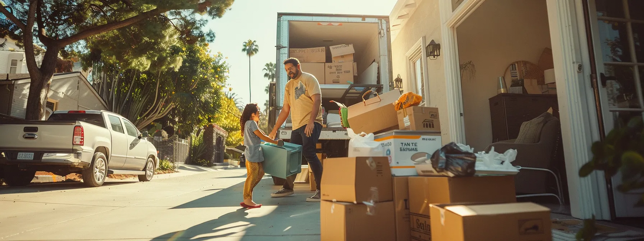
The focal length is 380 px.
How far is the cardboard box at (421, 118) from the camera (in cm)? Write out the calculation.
Edge pixels: (397, 117), (439, 119)
Real size ≈ 31.7 cm
Size in pixels = √((439 − 397)² + (119 − 117)²) = 42 px
Depth = focal length × real size / size in pixels = 380 × 31.7 / 42 = 286.8 cm
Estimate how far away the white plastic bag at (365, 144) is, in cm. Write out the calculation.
Edge pixels: (348, 147), (383, 147)
Real size ≈ 25.2 cm
Size in pixels = 383 − 348 = 35 px
Depth = focal length × real size / size in pixels = 380 × 25.2 / 35 = 273.6 cm
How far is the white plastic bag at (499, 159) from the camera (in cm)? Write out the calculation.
Edge pixels: (475, 153), (516, 154)
Real size ≈ 24.9 cm
Size in pixels = √((516 − 475)² + (154 − 153)²) = 41 px
Depth = focal length × real size / size in pixels = 380 × 24.9 / 41 = 230.8 cm
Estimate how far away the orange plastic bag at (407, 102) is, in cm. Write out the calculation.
Edge pixels: (393, 104), (422, 96)
Real size ≈ 23.2 cm
Size in pixels = √((422 − 393)² + (104 − 96)²) = 30 px
Depth = focal length × real size / size in pixels = 380 × 23.2 / 30 = 293.9 cm
